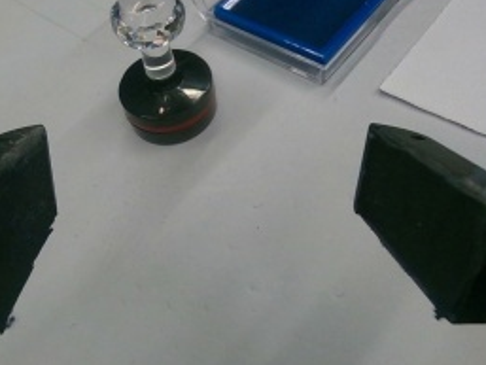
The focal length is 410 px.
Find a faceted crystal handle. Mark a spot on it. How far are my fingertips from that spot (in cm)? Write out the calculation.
Where the fingertips would meet: at (204, 158), depth ≈ 10.8 cm
Faceted crystal handle: at (148, 12), depth ≈ 18.1 cm
Ahead = object depth - fingertip depth = 18.1 - 10.8 = 7.3 cm
Right of the fingertips ≈ -2.1 cm
Down from the fingertips ≈ -6.8 cm
Distance = √(ahead² + right² + down²) = √(7.3² + (-2.1)² + (-6.8)²) = 10.2 cm
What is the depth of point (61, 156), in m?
0.241
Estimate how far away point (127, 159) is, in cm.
23.0
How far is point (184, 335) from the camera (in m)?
0.177
